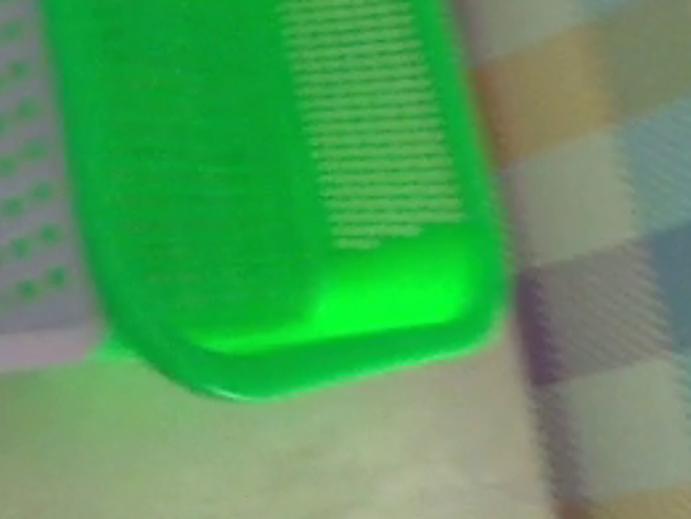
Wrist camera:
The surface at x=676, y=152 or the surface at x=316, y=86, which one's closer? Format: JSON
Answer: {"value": "surface at x=316, y=86"}
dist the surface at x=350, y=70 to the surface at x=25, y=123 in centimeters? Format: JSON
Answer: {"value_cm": 24.5}
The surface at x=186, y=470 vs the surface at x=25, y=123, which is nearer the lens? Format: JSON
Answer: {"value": "surface at x=25, y=123"}
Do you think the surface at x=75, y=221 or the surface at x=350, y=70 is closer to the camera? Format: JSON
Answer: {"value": "surface at x=75, y=221"}
